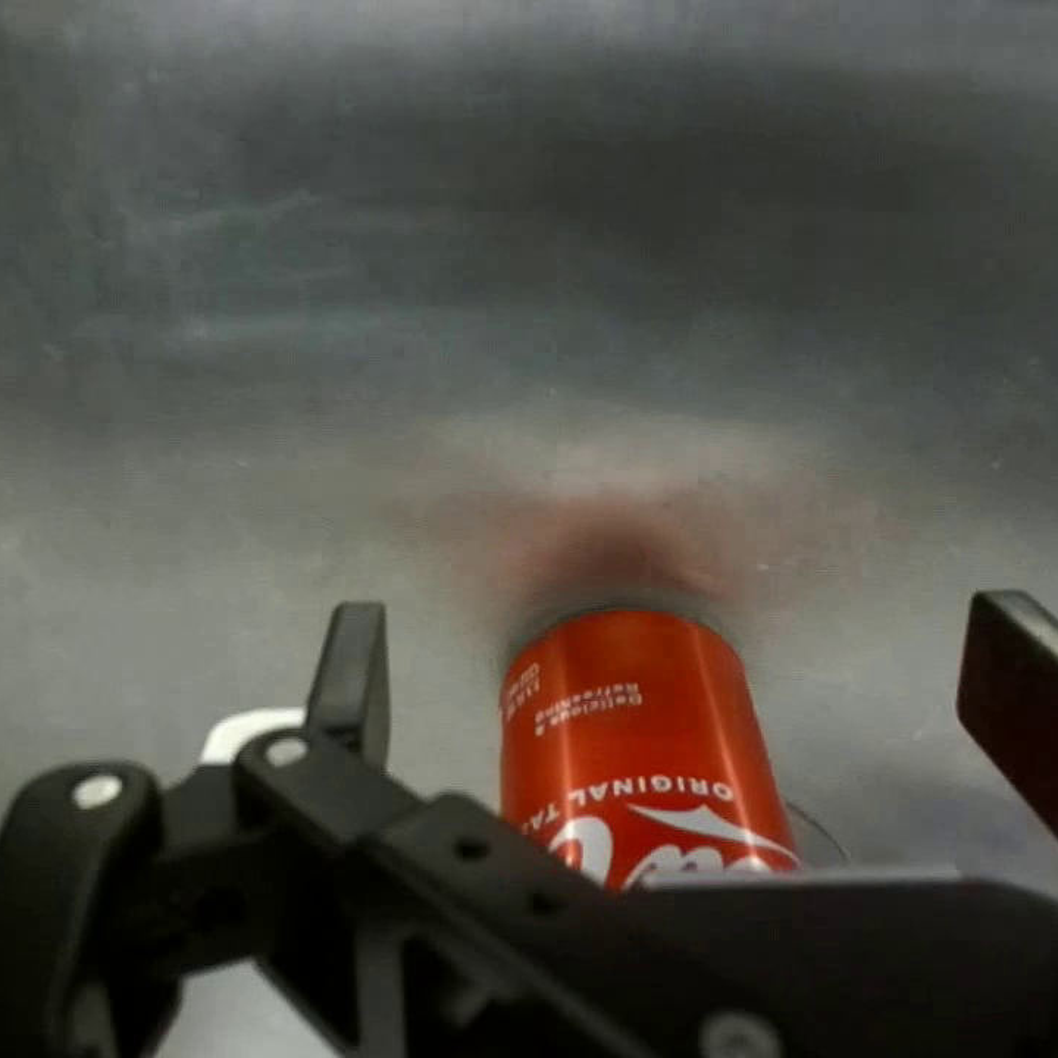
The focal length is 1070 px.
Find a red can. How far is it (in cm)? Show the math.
Pixel: (634, 722)
Edges: (500, 762), (761, 733)
Size in pixels = √((761 − 500)² + (762 − 733)²) = 263 px
True size ≈ 5.3 cm
Distance from the camera = focal length × true size ÷ size in pixels = 1070 × 5.3 ÷ 263 = 21.6 cm
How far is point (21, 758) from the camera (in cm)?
24.7
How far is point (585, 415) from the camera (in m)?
0.210
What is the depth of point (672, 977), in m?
0.074
